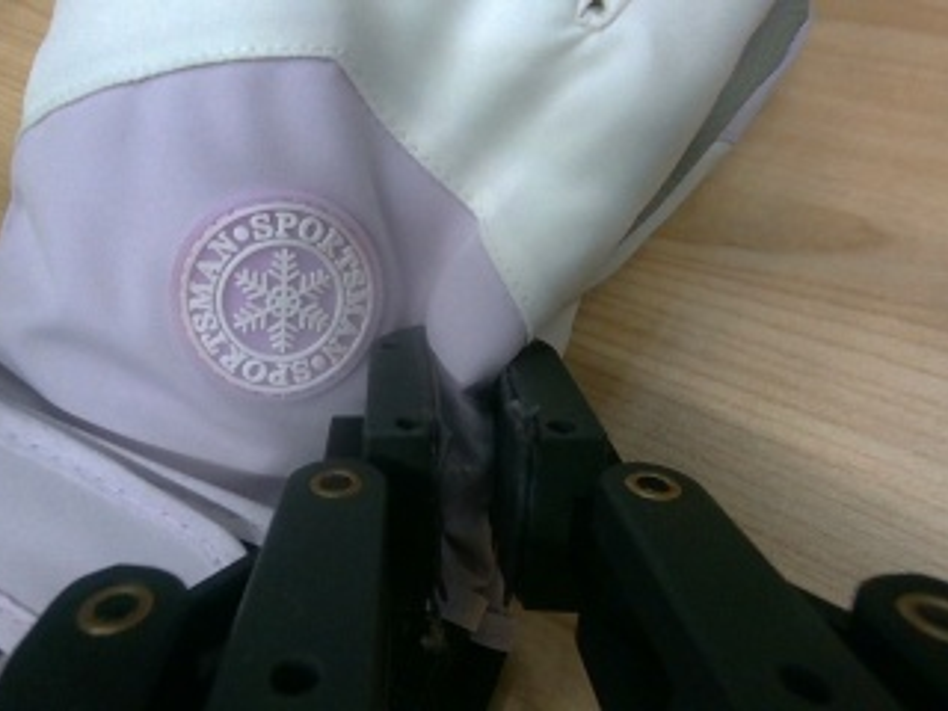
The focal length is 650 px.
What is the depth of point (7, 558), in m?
0.081
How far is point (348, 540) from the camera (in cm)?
6.1
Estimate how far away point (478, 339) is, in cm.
9.4
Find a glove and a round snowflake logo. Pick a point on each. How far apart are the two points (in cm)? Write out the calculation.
Glove: pixel (321, 173), depth: about 8.6 cm
Round snowflake logo: pixel (276, 274), depth: about 8.8 cm
Gap in the image plane: about 1.5 cm
Depth gap = 8.8 - 8.6 = 0.2 cm
Straight-line distance = sqrt(gap in the image plane^2 + depth gap^2) = sqrt(1.5^2 + 0.2^2) = 1.5 cm
